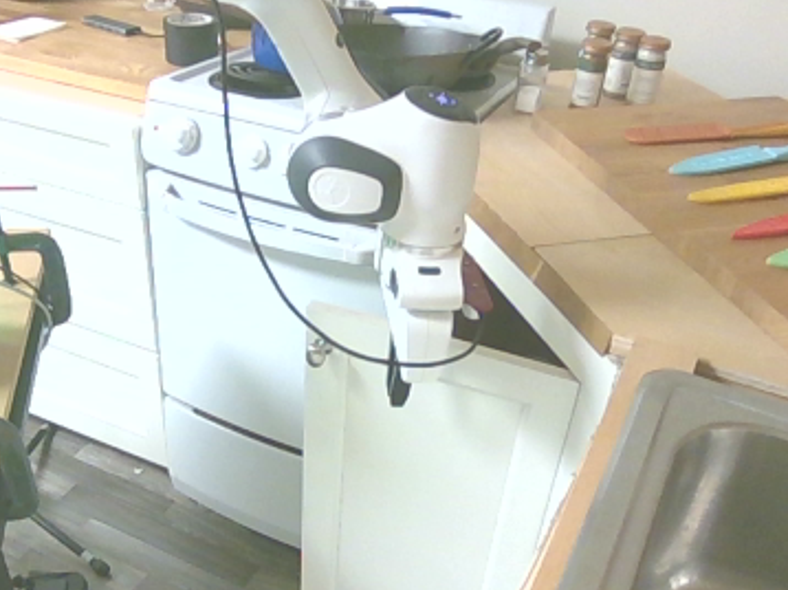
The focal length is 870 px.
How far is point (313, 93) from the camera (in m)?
0.87
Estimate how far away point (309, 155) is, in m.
0.78
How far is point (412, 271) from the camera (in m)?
0.82
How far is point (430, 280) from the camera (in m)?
0.82
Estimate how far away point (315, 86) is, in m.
0.86
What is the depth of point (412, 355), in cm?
83.6
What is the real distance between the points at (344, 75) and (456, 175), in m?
0.17
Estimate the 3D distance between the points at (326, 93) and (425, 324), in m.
0.26
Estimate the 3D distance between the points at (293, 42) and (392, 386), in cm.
36.8
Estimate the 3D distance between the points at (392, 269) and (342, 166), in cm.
11.4
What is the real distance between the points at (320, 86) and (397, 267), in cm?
20.2
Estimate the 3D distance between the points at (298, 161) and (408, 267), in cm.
14.3
